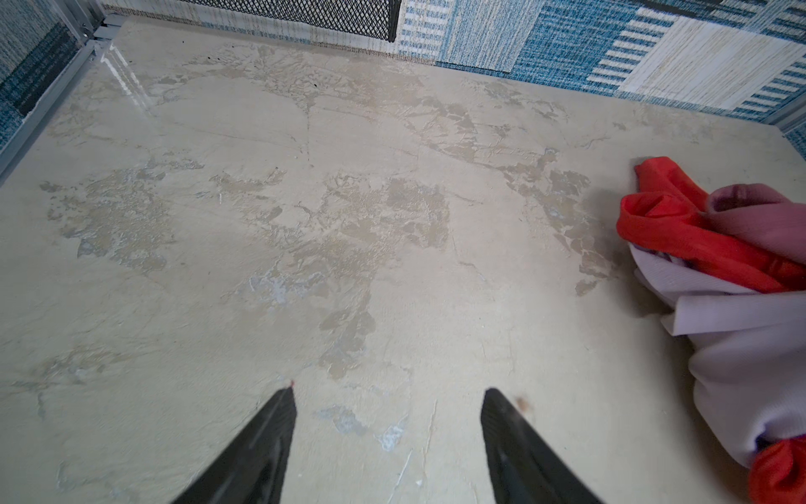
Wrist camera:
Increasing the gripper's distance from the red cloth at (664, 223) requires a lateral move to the left.
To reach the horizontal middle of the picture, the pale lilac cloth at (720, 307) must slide left.
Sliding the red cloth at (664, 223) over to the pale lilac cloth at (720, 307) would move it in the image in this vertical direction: down.
